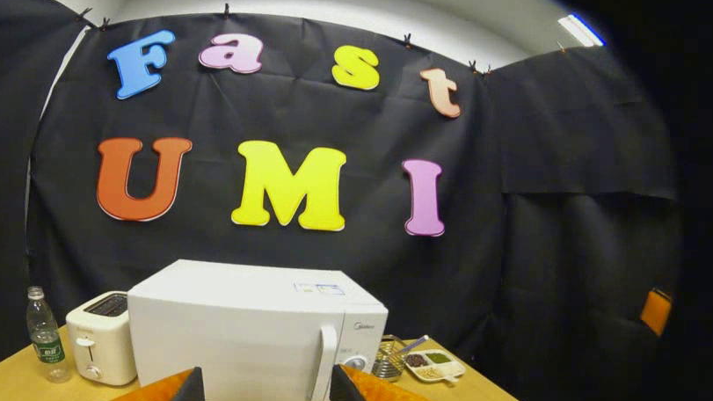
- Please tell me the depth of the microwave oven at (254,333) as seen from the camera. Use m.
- I'd say 0.335 m.
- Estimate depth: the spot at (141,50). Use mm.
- The spot at (141,50) sits about 669 mm away.
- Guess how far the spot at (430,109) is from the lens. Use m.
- It's 1.088 m away.
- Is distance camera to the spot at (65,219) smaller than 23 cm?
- no
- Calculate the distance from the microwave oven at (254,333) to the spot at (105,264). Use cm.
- Estimated: 63.8 cm.
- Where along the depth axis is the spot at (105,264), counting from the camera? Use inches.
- Looks like 22.1 in.
